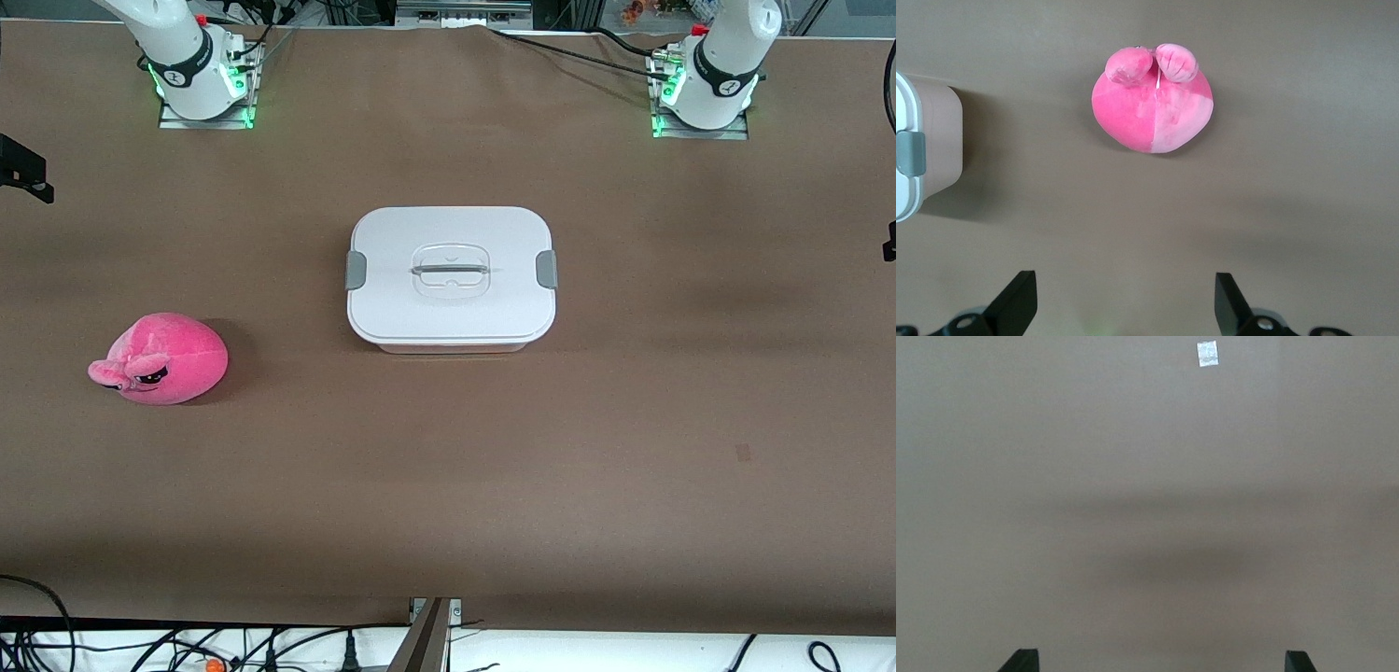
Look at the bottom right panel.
How far would my fingertips travel in a straight line to get to the small white tag @ (1208, 352)?
[A] 25.6 cm
[B] 44.3 cm
[C] 8.6 cm
[D] 14.8 cm
Answer: B
